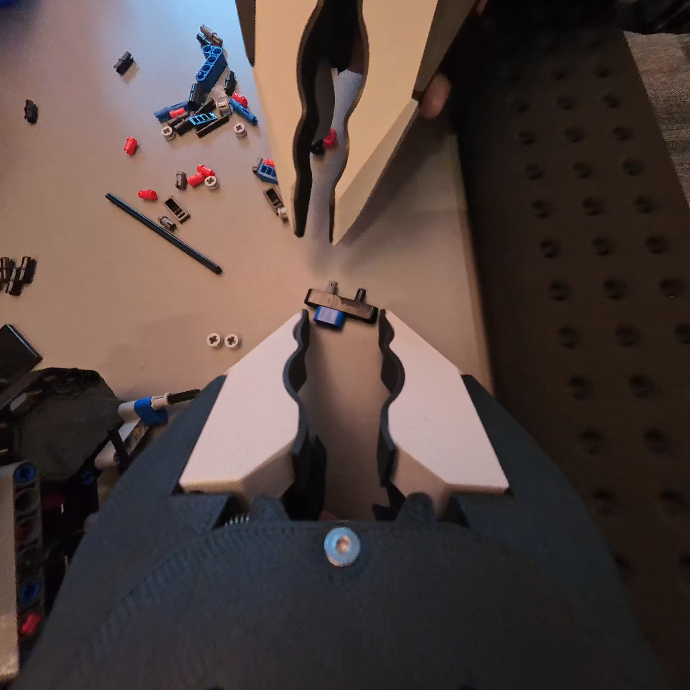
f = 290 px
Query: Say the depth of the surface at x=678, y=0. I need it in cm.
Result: 17.6
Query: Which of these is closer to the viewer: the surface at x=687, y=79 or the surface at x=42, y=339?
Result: surface at x=42, y=339
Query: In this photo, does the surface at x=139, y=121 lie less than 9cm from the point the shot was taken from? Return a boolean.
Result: false
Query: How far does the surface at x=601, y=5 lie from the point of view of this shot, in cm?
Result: 17.3
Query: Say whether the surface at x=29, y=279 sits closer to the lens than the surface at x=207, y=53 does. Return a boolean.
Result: true
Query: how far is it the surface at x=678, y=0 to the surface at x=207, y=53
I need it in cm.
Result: 30.1
